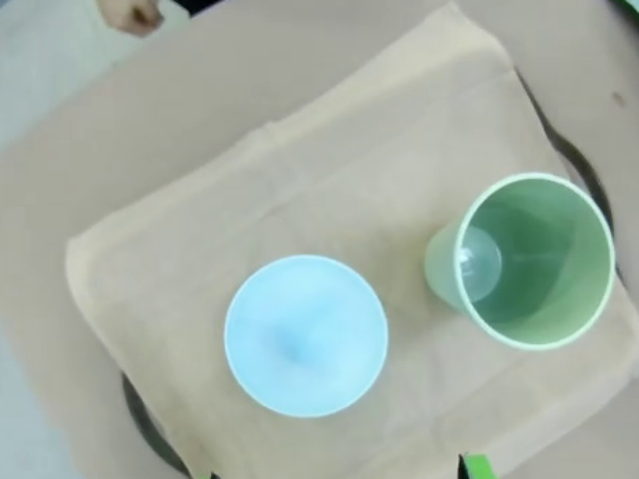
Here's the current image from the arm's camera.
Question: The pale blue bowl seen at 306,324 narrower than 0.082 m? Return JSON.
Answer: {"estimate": false}

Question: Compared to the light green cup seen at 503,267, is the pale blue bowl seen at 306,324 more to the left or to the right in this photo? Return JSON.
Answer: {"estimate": "left"}

